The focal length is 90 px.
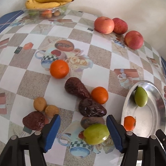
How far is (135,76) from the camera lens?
232 mm

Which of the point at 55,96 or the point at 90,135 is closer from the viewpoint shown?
the point at 90,135

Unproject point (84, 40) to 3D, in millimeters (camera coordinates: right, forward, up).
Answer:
(4, 235, 124)

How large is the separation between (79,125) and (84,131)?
0.082 ft

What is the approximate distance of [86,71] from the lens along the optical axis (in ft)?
0.67

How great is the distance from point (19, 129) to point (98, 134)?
0.15 m

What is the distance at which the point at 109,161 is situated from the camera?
5.25 inches

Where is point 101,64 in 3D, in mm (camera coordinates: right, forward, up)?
(49, 220, 49)

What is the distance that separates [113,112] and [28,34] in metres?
0.33

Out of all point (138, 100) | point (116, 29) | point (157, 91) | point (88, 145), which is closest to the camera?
point (88, 145)

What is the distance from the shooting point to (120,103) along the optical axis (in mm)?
194

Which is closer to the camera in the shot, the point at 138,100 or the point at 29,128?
the point at 29,128

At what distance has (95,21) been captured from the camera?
9.87 inches

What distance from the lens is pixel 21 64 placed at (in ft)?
0.57

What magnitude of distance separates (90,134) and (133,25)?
1.622ft

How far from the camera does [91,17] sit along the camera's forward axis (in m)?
0.32

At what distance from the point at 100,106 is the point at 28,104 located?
14.0 centimetres

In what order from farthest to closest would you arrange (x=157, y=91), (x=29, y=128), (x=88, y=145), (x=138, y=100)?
(x=157, y=91) → (x=138, y=100) → (x=88, y=145) → (x=29, y=128)

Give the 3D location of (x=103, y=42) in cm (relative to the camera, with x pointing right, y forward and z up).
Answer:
(6.2, 24.8, 12.6)

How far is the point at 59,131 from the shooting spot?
0.14m

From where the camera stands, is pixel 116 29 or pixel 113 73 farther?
pixel 116 29

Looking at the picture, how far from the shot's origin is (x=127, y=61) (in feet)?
0.80

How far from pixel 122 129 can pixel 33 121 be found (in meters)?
0.13
